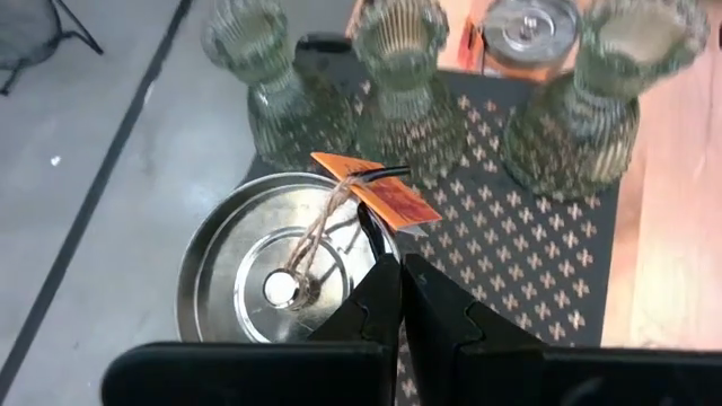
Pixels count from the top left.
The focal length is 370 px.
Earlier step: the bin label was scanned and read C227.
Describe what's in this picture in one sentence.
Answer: A black gripper is over a round silver metal lid or dish with an orange tag tied on by twine, next to three ribbed green glass vases on a dark patterned mat.
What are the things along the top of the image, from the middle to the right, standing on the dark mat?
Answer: They're ribbed, greenish clear glass vases with flared rims.
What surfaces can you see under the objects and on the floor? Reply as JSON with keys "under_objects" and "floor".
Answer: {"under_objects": "dark mat with a light repeating pattern, on light wood", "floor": "smooth grey with a dark line"}
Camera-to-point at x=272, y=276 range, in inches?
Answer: Approx. 4.6 inches
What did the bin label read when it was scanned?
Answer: C227
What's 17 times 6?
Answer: 17 times 6 is 102.
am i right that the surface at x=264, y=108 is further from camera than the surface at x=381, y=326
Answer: Yes
